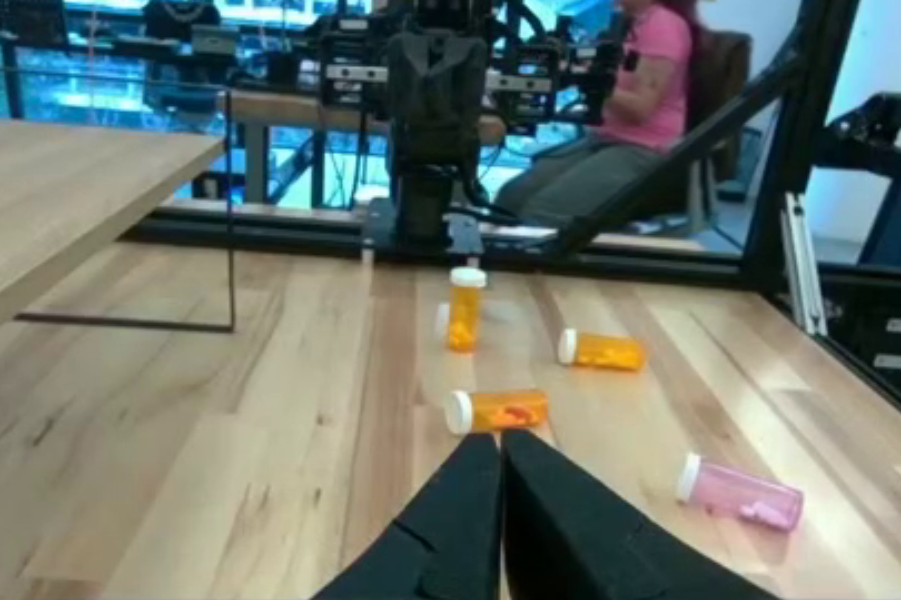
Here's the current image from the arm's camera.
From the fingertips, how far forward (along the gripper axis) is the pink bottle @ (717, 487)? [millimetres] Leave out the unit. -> 254
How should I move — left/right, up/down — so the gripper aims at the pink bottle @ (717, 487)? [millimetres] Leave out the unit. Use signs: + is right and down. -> [+150, +161]
